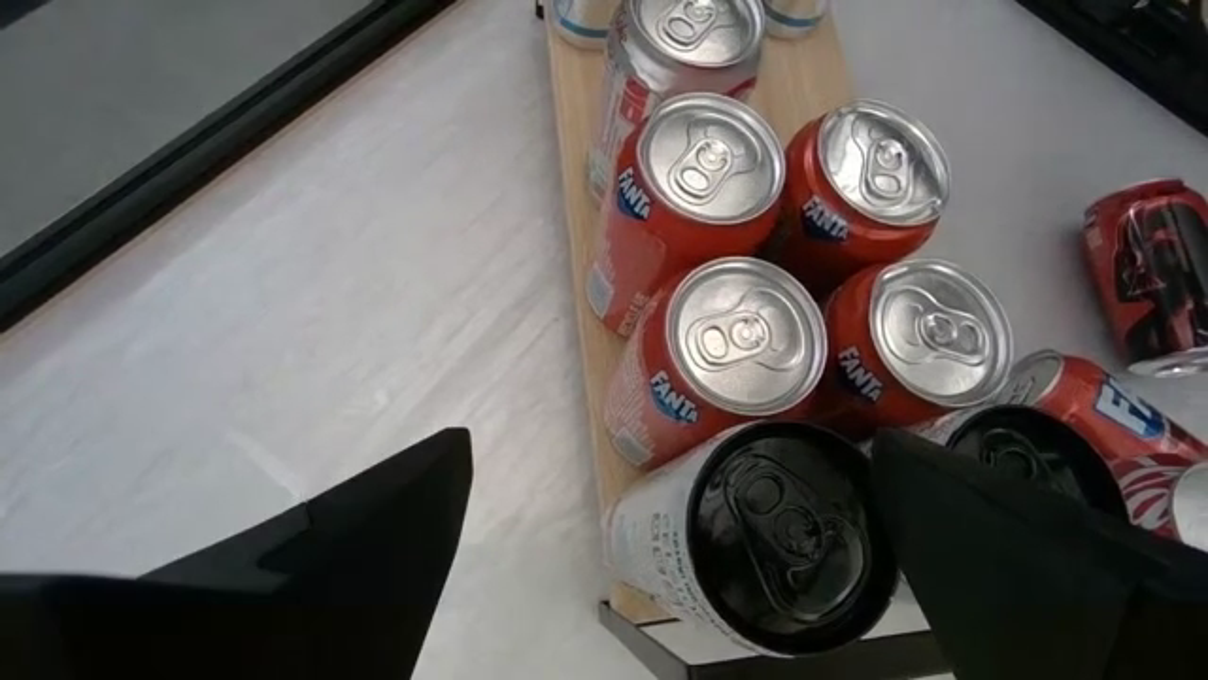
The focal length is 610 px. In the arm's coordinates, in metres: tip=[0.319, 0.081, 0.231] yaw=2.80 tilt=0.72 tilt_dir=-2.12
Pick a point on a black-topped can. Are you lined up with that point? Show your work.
Black-topped can: at (765, 539)
Going straight down, the gripper lands at: (555, 532)
Gap right in the image ≈ 0.033 m
Gap up in the image ≈ -0.013 m
Image right, in the arm's axes = (cos(yaw), sin(yaw)) = (cos(2.80), sin(2.80)) = (-0.942, 0.335)
Image up, in the arm's axes = (-sin(yaw), cos(yaw)) = (-0.335, -0.942)
Move = gap right × image right + gap up × image up = 0.033 × (-0.942, 0.335) + (-0.013) × (-0.335, -0.942) = (-0.027, 0.023) m
New position = tip + move = (0.319, 0.081) + (-0.027, 0.023) = (0.292, 0.104) m
Length of the move = √((-0.027)² + 0.023²) = 0.035 m
Lined up (within 0.02 m)? 0.035 ≥ 0.02, so no
